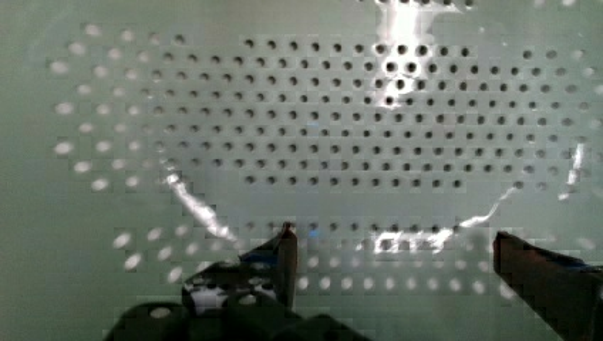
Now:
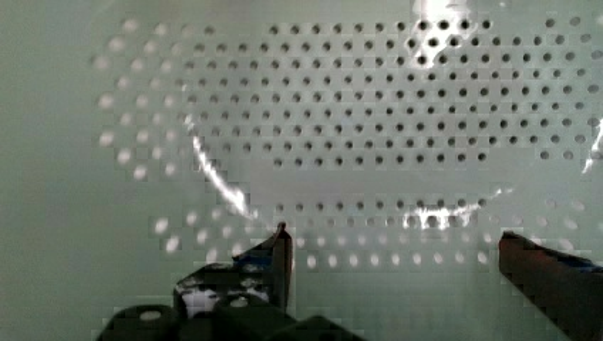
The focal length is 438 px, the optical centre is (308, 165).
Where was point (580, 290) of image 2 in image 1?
on the gripper
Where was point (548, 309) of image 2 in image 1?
on the gripper
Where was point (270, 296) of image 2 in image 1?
on the gripper
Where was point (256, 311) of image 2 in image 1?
on the gripper
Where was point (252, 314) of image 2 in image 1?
on the gripper
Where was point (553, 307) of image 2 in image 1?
on the gripper
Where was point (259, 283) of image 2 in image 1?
on the gripper
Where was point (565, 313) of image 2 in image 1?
on the gripper
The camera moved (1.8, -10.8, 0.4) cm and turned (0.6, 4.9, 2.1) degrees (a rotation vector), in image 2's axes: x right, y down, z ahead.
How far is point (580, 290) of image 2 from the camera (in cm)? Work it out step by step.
Same point in image 1: it moves with the camera, so can't triangulate
Estimated depth ≈ 12.2 cm
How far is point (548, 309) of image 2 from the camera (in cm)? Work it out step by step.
Same point in image 1: it moves with the camera, so can't triangulate
Estimated depth ≈ 14.0 cm
